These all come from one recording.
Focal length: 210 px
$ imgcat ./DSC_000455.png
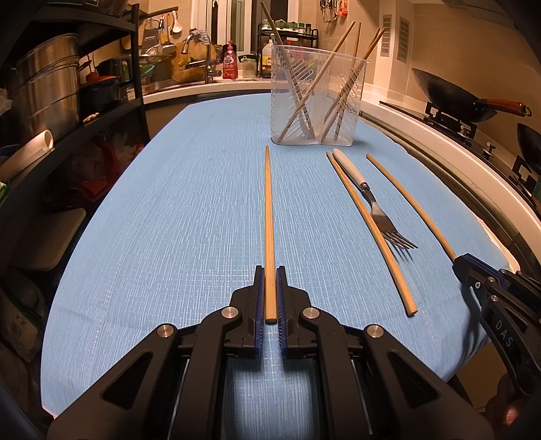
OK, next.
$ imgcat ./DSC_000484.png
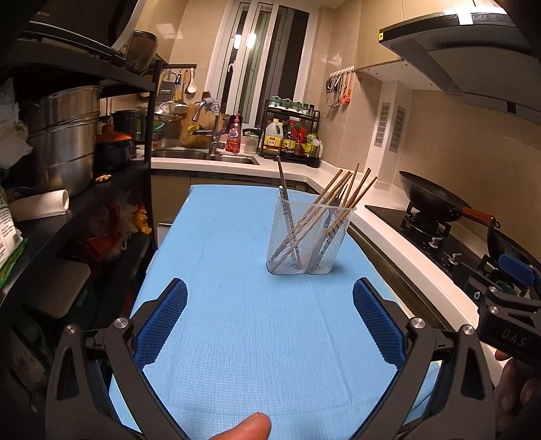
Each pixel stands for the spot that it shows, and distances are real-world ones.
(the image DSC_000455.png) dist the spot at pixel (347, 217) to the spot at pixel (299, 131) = 18.4 cm.
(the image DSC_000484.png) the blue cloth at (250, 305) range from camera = 32.0 cm.
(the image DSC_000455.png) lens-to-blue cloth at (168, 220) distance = 17.1 cm.
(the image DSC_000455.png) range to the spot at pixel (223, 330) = 6.6 cm.
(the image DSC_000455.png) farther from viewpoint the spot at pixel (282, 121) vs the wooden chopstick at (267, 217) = The spot at pixel (282, 121).
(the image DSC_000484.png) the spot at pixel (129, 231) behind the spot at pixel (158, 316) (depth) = 79.1 cm.
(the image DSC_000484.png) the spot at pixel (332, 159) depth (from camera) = 125.1 cm.
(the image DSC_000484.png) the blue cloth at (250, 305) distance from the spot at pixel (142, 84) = 83.1 cm.
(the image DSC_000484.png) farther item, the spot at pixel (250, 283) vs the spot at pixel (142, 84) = The spot at pixel (142, 84).
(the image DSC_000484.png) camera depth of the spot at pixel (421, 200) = 57.4 cm.
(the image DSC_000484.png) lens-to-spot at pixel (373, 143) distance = 114.9 cm.
